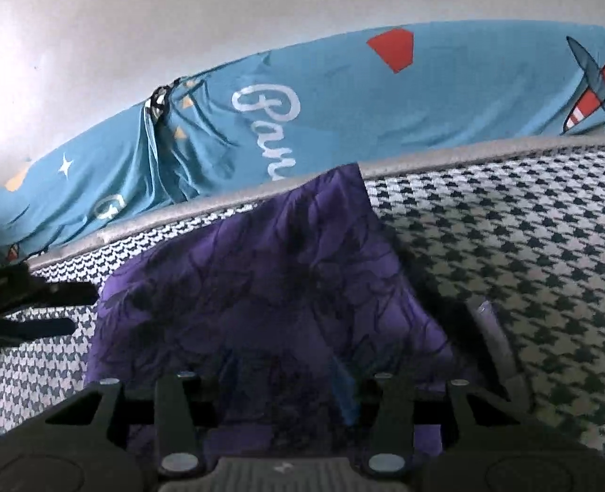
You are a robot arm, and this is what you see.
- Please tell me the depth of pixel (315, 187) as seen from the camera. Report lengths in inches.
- 10.4 inches.
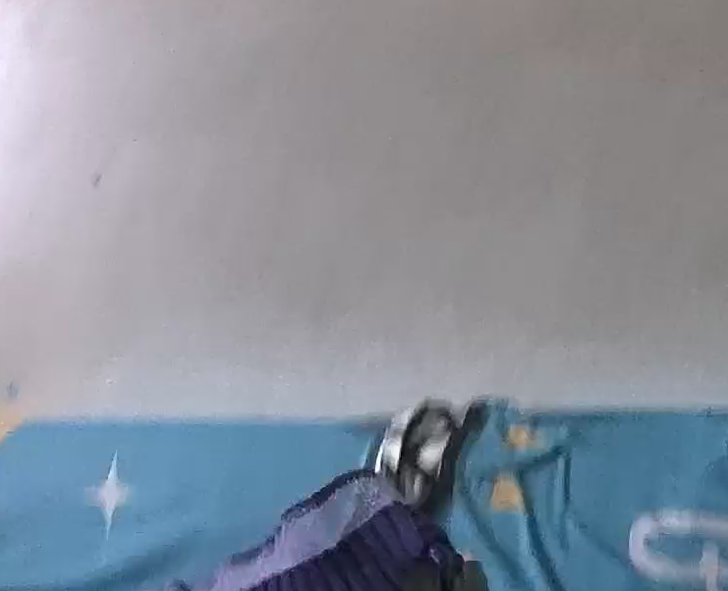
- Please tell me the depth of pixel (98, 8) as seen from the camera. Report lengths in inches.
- 20.5 inches.
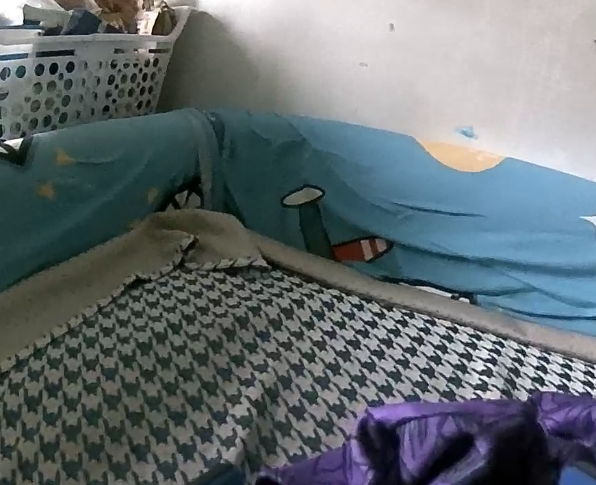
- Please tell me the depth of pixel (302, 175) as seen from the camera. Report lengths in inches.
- 25.0 inches.
